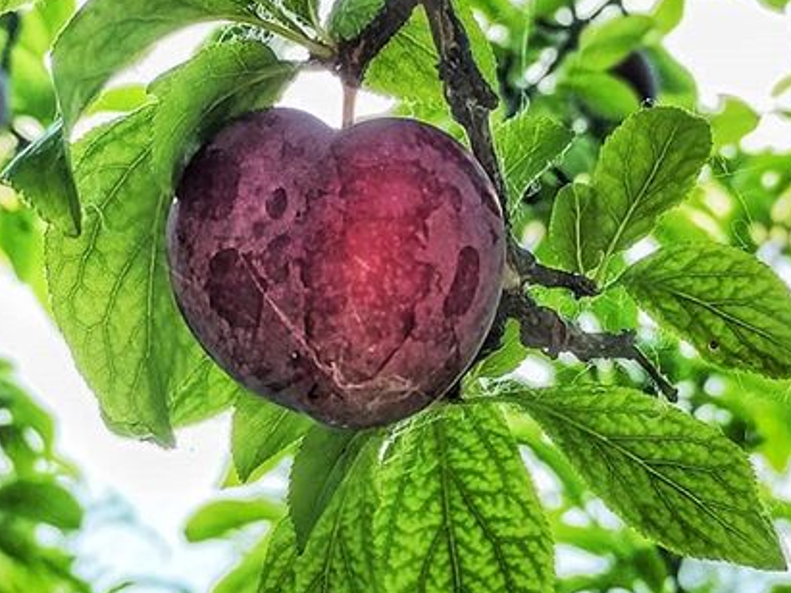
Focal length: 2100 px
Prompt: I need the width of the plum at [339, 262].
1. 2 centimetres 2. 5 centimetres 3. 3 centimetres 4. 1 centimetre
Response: 2

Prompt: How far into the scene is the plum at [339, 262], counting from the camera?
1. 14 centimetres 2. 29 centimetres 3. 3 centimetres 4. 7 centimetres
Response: 2

